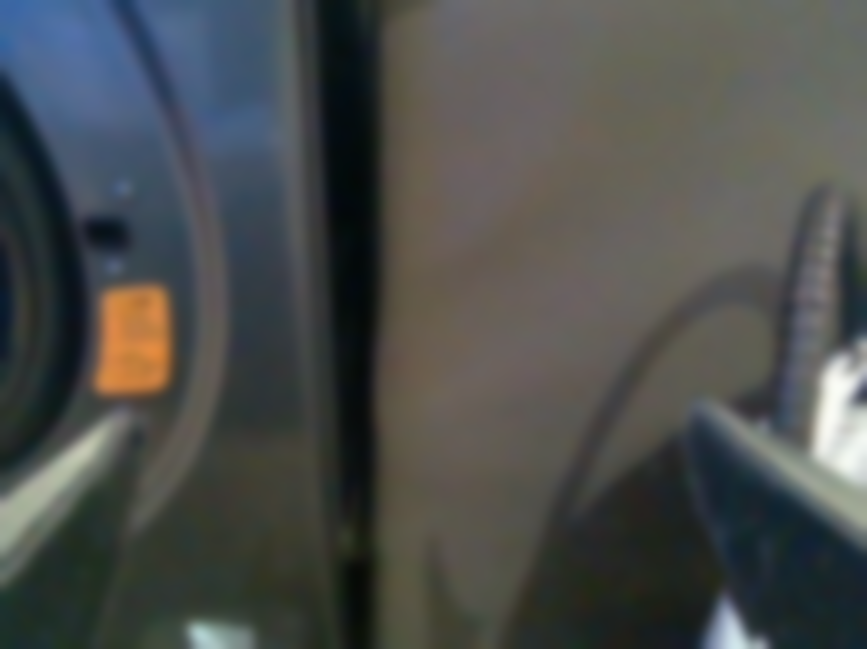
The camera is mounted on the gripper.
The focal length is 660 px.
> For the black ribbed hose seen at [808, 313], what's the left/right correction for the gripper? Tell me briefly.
11.3 cm right.
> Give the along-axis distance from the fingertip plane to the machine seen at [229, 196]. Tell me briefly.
About 16.7 cm, forward only.
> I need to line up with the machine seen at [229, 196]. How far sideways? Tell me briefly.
5.4 cm left, roughly.
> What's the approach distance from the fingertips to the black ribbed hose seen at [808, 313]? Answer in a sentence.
That'd be 6.5 cm.
